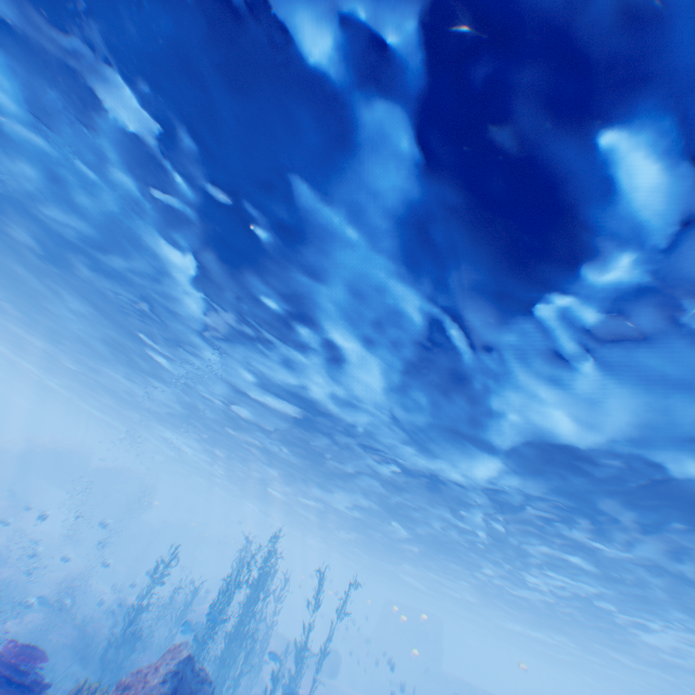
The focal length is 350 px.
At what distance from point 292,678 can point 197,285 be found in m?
17.2

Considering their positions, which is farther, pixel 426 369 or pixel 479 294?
pixel 426 369

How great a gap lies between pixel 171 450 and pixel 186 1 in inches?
1622

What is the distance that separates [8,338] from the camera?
28.7 m

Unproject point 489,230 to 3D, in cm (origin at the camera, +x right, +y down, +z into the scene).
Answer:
(259, -213, 635)

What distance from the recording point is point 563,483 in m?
11.9

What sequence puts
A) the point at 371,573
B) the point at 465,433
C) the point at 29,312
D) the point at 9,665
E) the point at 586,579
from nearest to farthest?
the point at 9,665 → the point at 465,433 → the point at 586,579 → the point at 29,312 → the point at 371,573

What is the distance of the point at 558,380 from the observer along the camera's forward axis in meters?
8.42

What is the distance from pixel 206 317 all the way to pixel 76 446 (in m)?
35.7

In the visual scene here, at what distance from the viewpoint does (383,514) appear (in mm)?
23875

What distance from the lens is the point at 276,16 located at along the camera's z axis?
5195 mm

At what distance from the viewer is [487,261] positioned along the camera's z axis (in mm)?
6816

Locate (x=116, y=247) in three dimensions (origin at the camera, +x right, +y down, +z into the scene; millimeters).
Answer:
(-7777, -3385, 11711)

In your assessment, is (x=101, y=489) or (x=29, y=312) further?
(x=101, y=489)

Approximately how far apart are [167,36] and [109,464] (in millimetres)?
46075

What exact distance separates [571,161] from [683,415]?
21.4ft

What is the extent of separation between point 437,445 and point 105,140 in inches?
539

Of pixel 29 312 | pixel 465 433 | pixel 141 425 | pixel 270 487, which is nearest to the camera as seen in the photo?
pixel 465 433

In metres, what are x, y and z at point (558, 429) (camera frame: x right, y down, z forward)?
(5.95, 2.31, 9.80)

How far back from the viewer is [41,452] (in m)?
34.7

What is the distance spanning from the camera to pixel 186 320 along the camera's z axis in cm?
1378

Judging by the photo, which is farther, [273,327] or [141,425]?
[141,425]

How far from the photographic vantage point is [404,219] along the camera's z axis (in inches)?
270
